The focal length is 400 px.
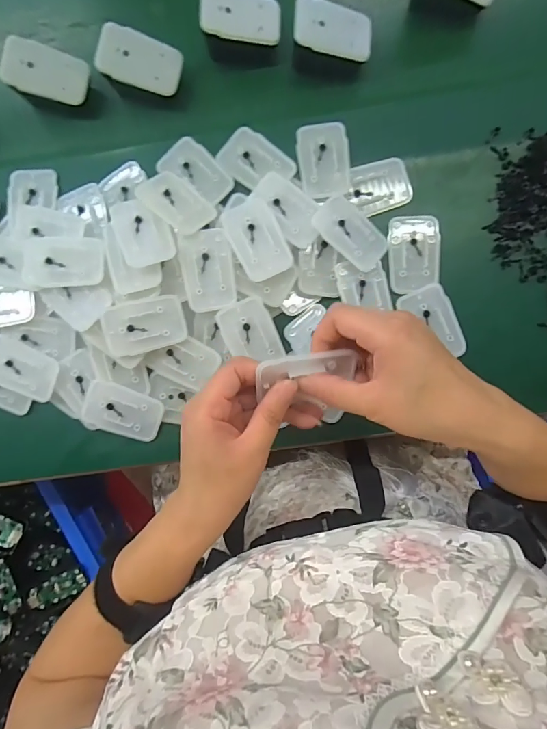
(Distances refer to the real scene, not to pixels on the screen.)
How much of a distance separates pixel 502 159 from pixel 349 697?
0.412 metres

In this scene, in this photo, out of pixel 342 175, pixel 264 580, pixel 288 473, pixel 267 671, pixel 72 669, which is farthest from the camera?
pixel 288 473

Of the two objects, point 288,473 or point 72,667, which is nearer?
point 72,667

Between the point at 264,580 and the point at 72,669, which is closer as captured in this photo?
the point at 264,580

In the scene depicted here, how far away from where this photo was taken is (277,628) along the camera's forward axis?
20.4 centimetres

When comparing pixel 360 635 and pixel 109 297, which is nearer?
pixel 360 635

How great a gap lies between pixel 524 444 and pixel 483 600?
0.288 ft

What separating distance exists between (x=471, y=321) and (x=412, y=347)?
0.552ft

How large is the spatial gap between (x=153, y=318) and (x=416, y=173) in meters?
0.269

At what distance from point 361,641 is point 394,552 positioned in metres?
0.047

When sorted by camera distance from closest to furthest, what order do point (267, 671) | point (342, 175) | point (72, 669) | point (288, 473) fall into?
point (267, 671), point (72, 669), point (342, 175), point (288, 473)

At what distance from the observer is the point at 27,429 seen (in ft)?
1.249

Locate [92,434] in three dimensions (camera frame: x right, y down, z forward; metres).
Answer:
(-0.170, 0.066, 0.377)

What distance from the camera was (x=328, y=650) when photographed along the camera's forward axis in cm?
19.3

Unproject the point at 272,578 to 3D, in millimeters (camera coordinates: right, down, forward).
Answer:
(-1, 119, 224)

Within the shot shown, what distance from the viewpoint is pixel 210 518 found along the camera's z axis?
254mm

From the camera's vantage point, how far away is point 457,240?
1.194 feet

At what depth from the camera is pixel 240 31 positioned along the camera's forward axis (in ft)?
1.118

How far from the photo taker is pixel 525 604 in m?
0.183

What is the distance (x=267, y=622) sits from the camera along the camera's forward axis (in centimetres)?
20.6

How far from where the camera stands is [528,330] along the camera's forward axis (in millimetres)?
365

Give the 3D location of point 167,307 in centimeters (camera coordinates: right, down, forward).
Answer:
(-9.2, -5.0, 34.9)

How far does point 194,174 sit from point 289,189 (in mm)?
88
